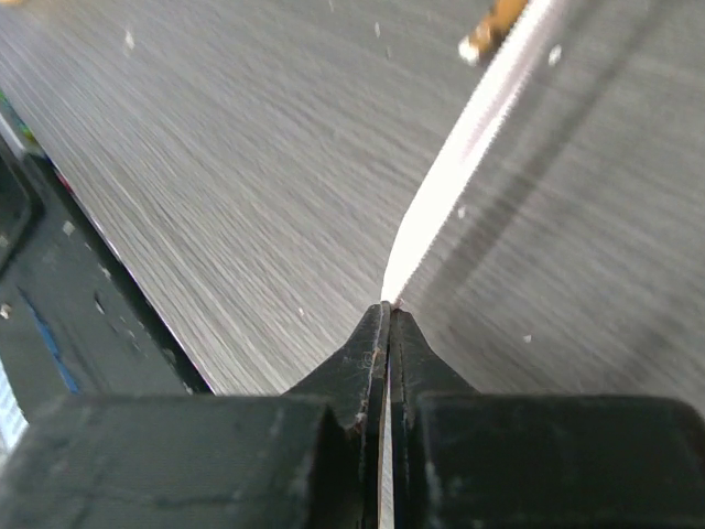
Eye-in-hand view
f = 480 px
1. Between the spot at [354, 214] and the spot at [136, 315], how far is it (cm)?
14.4cm
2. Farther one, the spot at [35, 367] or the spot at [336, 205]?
the spot at [35, 367]
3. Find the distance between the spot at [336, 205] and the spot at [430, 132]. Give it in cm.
4.9cm
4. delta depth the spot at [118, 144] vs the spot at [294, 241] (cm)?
9.6cm
